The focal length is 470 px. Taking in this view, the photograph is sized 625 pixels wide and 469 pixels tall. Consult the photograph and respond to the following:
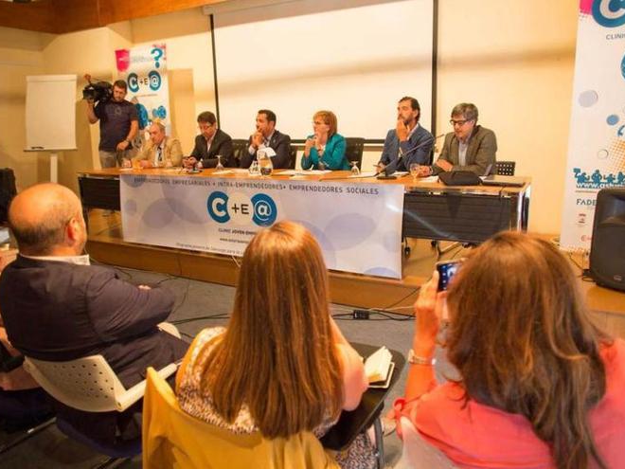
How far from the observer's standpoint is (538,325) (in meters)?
0.76

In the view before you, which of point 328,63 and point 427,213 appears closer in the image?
point 427,213

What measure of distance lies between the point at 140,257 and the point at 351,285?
80.3 inches

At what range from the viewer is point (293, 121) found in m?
5.21

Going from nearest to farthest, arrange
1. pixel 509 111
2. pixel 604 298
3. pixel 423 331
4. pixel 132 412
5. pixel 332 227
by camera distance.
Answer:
pixel 423 331, pixel 132 412, pixel 604 298, pixel 332 227, pixel 509 111

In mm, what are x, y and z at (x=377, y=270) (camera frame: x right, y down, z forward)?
(413, 228, 2955)

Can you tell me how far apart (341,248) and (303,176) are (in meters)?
0.59

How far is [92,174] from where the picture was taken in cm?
425

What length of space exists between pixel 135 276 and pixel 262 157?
1488mm

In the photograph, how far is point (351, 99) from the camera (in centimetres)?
478

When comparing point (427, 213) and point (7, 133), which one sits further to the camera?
point (7, 133)

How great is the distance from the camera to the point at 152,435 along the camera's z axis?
103 centimetres

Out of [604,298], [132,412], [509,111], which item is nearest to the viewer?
[132,412]

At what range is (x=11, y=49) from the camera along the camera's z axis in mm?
6397

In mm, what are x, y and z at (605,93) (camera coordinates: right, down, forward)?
(2012, -968, 3135)

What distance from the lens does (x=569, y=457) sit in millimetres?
729

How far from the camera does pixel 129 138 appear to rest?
568cm

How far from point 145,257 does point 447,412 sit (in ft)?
12.2

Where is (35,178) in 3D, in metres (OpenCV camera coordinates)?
(-3.94, -0.79, 6.88)

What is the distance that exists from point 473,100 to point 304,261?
3.84 metres

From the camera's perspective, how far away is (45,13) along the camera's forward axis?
6397mm

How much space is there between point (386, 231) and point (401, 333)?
0.62 m
